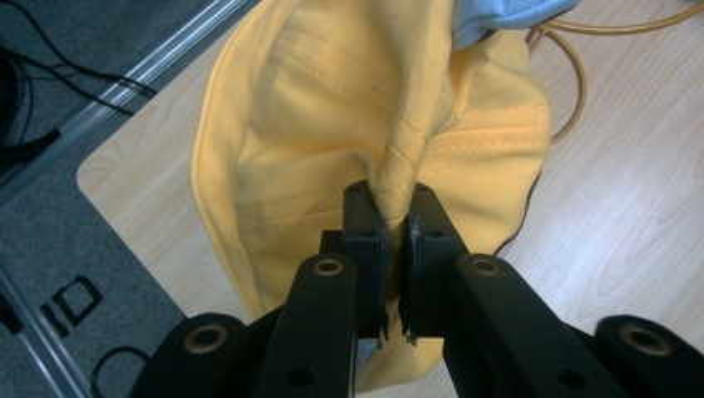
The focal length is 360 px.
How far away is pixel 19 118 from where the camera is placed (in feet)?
3.675

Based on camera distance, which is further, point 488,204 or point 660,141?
point 660,141

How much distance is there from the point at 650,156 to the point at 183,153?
472mm

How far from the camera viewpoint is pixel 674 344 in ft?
0.179

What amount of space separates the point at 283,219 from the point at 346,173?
32 millimetres

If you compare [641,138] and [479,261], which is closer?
[479,261]

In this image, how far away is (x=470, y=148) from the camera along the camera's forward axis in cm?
13.4

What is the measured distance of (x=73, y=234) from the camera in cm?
102.2

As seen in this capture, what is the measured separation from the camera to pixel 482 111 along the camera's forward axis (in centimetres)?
13.6

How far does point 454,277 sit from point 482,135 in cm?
7.8

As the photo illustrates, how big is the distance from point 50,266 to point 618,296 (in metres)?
1.289

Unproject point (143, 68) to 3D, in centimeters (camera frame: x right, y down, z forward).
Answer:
(-65.5, -41.1, 112.4)

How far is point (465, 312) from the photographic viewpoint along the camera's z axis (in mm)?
66

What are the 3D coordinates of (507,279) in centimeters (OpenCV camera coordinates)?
(3.0, 1.5, 6.9)

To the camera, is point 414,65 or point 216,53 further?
point 216,53

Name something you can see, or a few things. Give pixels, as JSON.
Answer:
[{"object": "yellow hat", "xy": [332, 125]}]

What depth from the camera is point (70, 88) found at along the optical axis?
3.713 feet

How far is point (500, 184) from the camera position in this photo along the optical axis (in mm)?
136
